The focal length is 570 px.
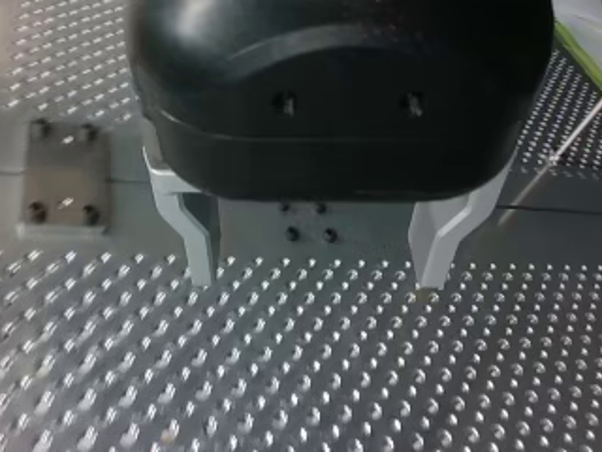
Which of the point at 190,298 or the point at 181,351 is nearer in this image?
the point at 181,351

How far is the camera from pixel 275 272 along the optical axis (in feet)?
1.265

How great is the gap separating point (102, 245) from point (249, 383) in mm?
125

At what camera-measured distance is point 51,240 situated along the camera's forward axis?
0.341 metres

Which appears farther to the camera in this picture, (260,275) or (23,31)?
(23,31)

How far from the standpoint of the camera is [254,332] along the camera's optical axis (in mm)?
345

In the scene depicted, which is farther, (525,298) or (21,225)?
(525,298)

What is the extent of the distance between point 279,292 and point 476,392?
142mm

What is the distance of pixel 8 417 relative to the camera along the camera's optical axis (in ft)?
0.867

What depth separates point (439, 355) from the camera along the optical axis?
38.2 cm

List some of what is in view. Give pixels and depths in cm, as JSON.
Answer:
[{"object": "plate", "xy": [294, 377], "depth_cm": 33.3}]

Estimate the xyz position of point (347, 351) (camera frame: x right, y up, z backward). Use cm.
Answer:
(2.9, -7.9, -35.9)

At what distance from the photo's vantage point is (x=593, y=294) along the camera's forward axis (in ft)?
1.597

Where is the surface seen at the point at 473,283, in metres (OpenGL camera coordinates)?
(0.131, -0.044, -0.443)

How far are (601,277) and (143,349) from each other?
0.399 meters

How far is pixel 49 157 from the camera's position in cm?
38.1

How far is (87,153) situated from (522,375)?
1.102ft

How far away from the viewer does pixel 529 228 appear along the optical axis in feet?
1.708
